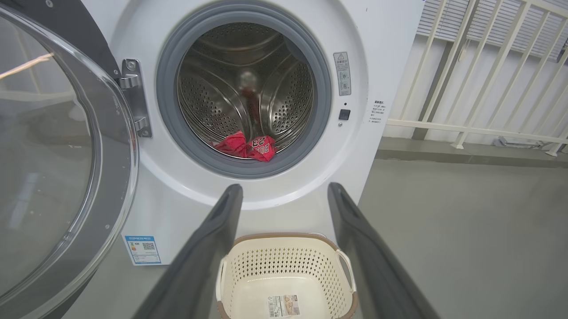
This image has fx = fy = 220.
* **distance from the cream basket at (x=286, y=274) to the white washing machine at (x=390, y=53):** 62 centimetres
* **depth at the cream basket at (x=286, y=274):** 64 centimetres
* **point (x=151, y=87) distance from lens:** 40 centimetres
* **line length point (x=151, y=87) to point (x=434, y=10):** 164 centimetres
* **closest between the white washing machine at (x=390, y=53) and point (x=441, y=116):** The white washing machine at (x=390, y=53)
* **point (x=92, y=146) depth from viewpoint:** 29 centimetres
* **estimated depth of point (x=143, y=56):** 37 centimetres
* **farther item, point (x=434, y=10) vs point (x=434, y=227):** Point (x=434, y=10)
